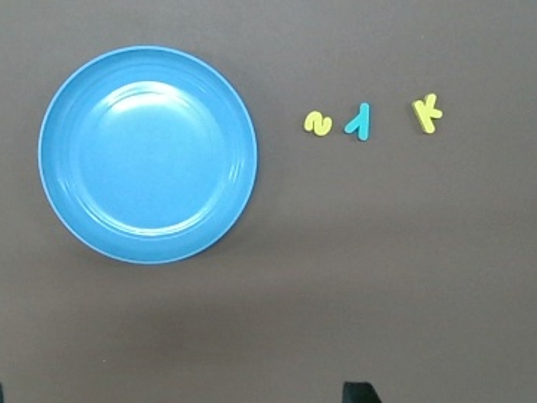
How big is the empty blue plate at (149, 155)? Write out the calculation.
True size: about 19.7 cm
Edges: (39, 155), (257, 155)
Apparent size = 257 - 39 = 218 px
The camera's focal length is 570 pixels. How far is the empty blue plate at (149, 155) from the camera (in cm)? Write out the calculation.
Distance = focal length * true size / apparent size = 570 * 19.7 / 218 = 51.5 cm
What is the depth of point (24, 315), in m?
0.56
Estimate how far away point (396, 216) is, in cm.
55.0
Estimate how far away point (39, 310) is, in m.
0.56
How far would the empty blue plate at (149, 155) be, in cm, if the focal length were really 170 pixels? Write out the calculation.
Distance = focal length * true size / apparent size = 170 * 19.7 / 218 = 15.4 cm
